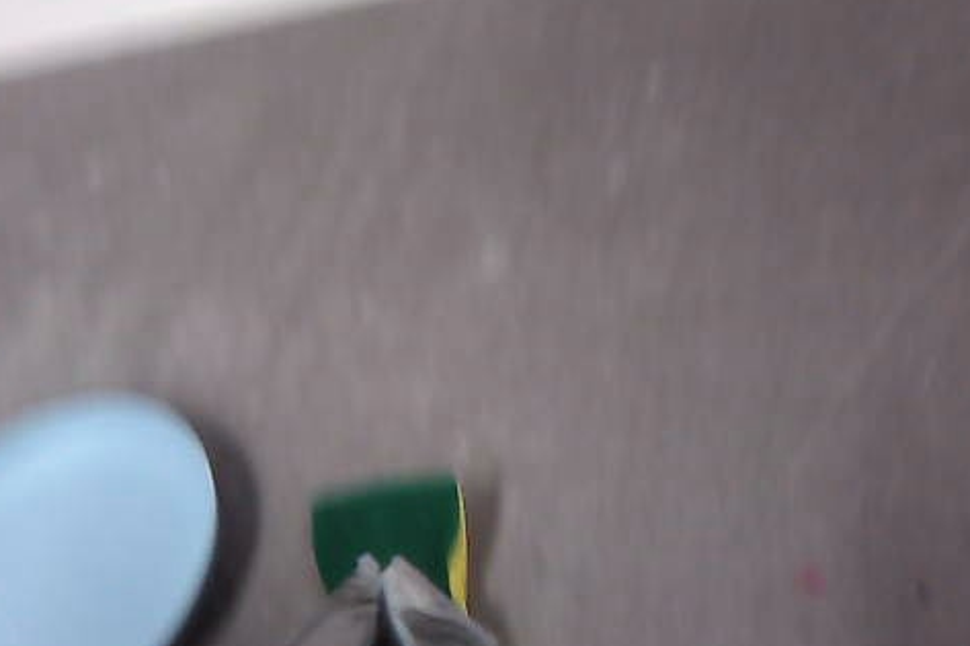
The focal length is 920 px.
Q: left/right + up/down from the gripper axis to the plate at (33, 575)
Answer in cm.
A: In the gripper's frame, pointing the fingers straight at the plate at (33, 575) calls for a shift of 18.0 centimetres to the left and 18.0 centimetres down.
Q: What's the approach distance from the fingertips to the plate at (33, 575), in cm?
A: 30.1 centimetres.
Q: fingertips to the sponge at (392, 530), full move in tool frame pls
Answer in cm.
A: Move the gripper 0.5 centimetres to the right, 11.4 centimetres down and 22.7 centimetres forward.
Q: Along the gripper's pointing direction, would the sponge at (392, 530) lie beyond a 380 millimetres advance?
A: No.
